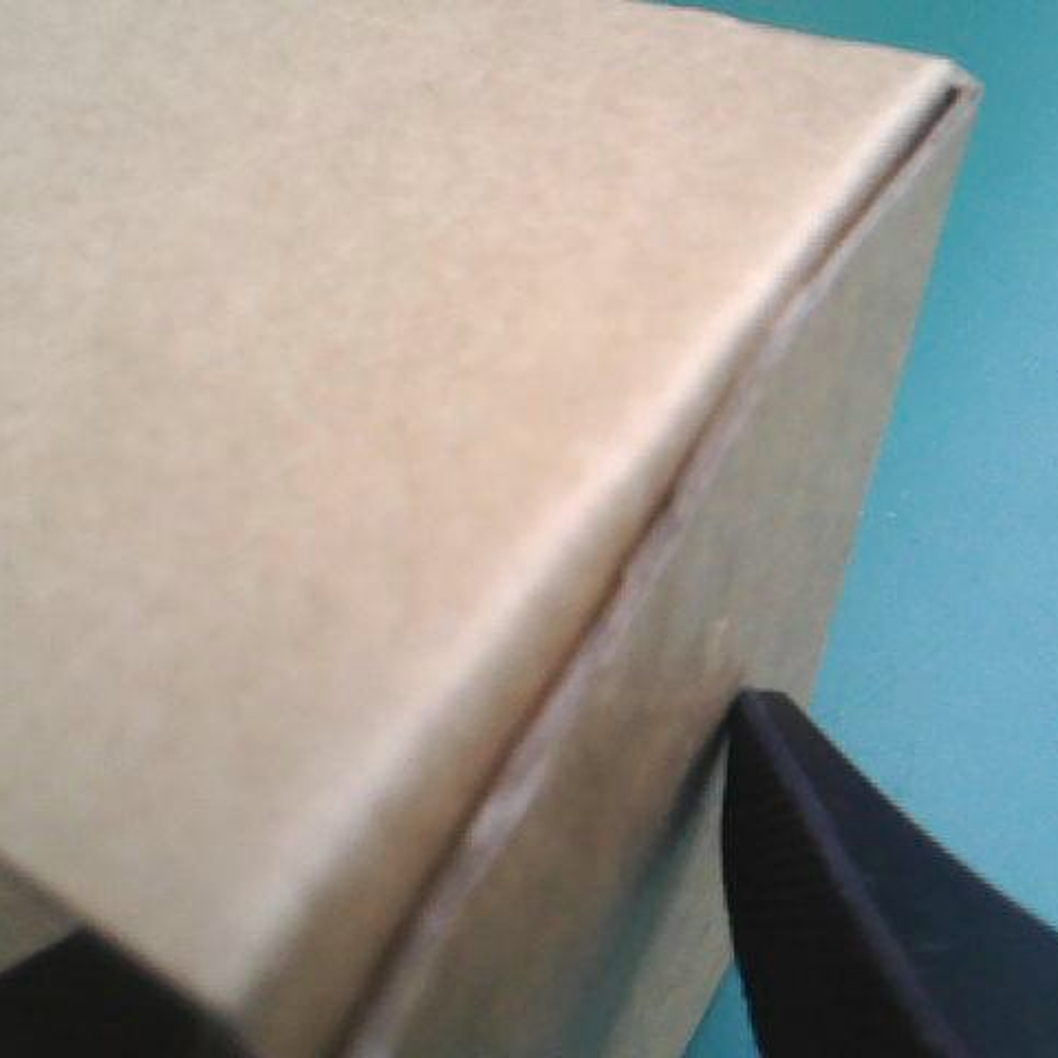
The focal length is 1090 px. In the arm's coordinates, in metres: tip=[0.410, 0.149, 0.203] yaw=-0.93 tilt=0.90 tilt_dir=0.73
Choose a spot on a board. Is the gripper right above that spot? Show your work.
Board: at (300, 441)
Where the gripper would land: (572, 764)
Offset right in the image ≈ -0.013 m
Offset up in the image ≈ 0.003 m
Image right, in the arm's axes = (cos(yaw), sin(yaw)) = (cos(-0.93), sin(-0.93)) = (0.598, -0.802)
Image up, in the arm's axes = (-sin(yaw), cos(yaw)) = (0.802, 0.598)
Move = offset right × image right + offset up × image up = -0.013 × (0.598, -0.802) + 0.003 × (0.802, 0.598) = (-0.005, 0.012) m
New position = tip + move = (0.410, 0.149) + (-0.005, 0.012) = (0.405, 0.161) m
Distance to move = √((-0.005)² + 0.012²) = 0.013 m
Lined up (within 0.02 m)? 0.013 < 0.02, so yes
